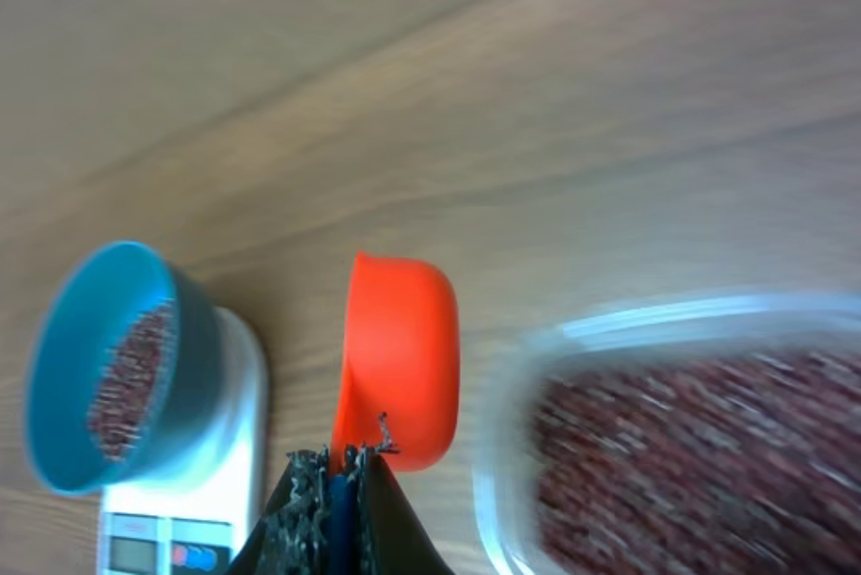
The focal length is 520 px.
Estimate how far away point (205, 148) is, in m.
0.538
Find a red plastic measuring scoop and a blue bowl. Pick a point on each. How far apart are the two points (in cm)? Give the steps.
Red plastic measuring scoop: pixel (401, 343), depth ≈ 13.4 cm
Blue bowl: pixel (123, 281), depth ≈ 40.1 cm
Gap across the image ≈ 19.0 cm
Depth gap = 40.1 - 13.4 = 26.7 cm
Total distance = √(gap across the image² + depth gap²) = √(19.0² + 26.7²) = 32.8 cm
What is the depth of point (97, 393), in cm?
40.9
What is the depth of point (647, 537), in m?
0.212
